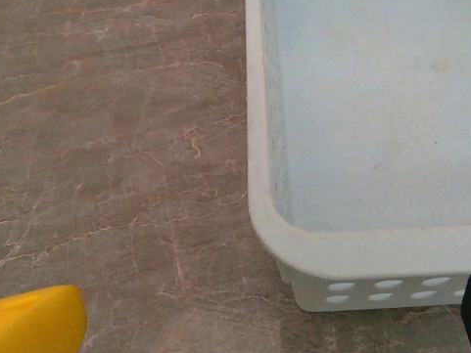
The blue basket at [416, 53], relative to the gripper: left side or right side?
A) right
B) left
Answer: A) right
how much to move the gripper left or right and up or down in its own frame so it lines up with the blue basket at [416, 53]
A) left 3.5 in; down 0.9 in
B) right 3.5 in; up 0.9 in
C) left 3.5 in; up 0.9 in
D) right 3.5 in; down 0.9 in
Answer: B) right 3.5 in; up 0.9 in
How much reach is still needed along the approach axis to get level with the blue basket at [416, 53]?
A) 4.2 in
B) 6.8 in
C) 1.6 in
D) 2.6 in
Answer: B) 6.8 in
